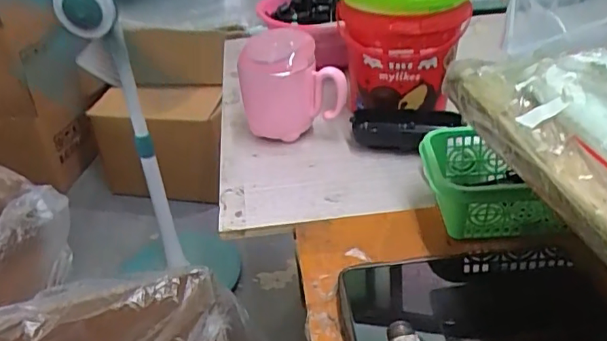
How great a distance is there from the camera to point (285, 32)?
0.527m

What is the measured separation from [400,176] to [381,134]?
0.075m

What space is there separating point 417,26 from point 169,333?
1.683ft

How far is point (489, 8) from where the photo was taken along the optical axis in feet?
3.017

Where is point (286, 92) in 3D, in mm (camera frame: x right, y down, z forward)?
(-18, -80, 540)

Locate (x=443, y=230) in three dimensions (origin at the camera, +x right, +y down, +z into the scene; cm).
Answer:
(11.2, 4.8, 42.3)

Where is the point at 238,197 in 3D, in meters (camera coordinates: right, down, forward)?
(-0.060, 0.025, 0.485)

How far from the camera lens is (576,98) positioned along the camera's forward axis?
27.7 centimetres

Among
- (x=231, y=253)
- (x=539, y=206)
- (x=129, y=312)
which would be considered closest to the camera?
(x=539, y=206)

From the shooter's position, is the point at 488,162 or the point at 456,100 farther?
the point at 488,162

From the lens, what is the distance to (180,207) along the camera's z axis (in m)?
1.750

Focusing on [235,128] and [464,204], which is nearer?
[464,204]

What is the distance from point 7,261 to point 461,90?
2.842ft

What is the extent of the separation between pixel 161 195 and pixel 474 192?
3.424 feet

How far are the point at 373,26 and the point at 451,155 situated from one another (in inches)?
6.29

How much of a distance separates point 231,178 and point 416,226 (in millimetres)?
180

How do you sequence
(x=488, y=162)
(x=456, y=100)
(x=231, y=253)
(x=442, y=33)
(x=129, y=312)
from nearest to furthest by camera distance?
(x=456, y=100) < (x=488, y=162) < (x=442, y=33) < (x=129, y=312) < (x=231, y=253)

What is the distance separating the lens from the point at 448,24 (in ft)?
1.682

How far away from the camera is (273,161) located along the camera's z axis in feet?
1.712

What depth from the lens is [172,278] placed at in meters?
0.745

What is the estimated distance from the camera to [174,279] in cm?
74.2

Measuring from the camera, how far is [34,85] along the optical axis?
5.226 feet

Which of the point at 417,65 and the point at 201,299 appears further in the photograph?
the point at 201,299
